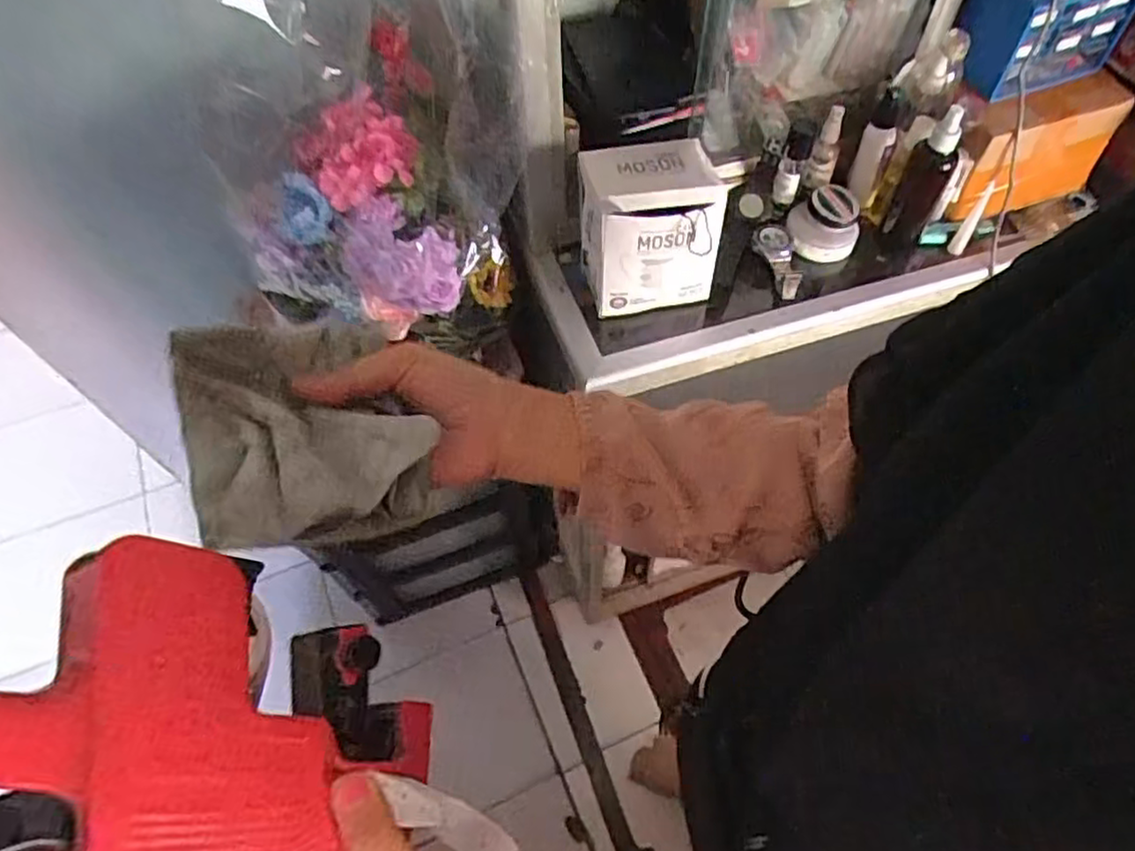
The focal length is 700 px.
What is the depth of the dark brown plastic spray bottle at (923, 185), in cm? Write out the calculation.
Edges: (955, 104), (899, 250)
True size ≈ 17.4 cm
Size in the image = √((955 - 899)² + (250 - 104)²) = 156 px
Depth = focal length · true size / size in the image = 700 · 17.4 / 156 = 78.1 cm
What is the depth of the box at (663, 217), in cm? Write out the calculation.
Edges: (656, 141), (655, 309)
True size ≈ 16.9 cm
Size in the image = √((656 - 655)² + (309 - 141)²) = 168 px
Depth = focal length · true size / size in the image = 700 · 16.9 / 168 = 70.4 cm
